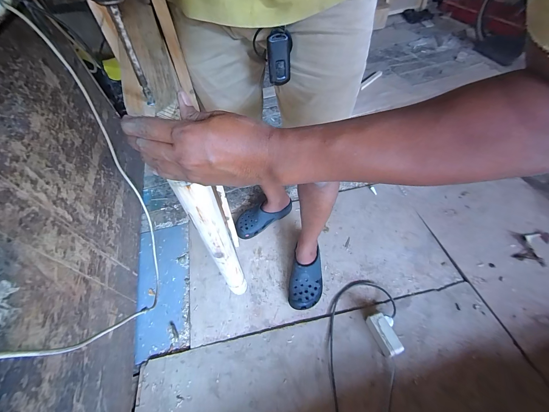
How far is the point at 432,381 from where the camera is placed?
0.660 meters

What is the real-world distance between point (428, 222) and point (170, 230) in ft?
3.374

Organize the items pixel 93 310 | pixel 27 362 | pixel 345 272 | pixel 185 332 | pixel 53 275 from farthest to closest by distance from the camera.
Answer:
1. pixel 345 272
2. pixel 185 332
3. pixel 93 310
4. pixel 53 275
5. pixel 27 362

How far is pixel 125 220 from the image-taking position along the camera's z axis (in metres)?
0.889

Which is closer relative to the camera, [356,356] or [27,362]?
[27,362]

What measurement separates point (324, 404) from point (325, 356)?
11.0cm

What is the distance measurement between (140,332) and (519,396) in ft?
3.493

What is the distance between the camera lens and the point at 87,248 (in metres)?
0.651

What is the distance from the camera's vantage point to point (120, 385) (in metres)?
0.645

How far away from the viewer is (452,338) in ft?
2.409

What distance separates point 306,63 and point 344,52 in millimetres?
57

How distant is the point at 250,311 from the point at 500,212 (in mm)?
1060

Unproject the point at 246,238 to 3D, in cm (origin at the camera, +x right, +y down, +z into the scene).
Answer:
(-10.7, 12.5, 95.4)

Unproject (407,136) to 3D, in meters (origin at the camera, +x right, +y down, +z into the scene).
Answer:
(0.099, -0.052, 0.184)

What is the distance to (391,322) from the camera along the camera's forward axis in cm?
71.5

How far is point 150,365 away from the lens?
2.406ft

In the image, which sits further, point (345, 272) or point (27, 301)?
point (345, 272)

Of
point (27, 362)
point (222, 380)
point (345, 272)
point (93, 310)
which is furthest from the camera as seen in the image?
point (345, 272)

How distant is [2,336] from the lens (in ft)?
1.314

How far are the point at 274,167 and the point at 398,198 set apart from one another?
0.975 m

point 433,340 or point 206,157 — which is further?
point 433,340

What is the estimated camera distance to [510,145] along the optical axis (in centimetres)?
16.0

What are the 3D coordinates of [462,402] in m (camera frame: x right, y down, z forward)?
(0.482, 0.501, 0.635)
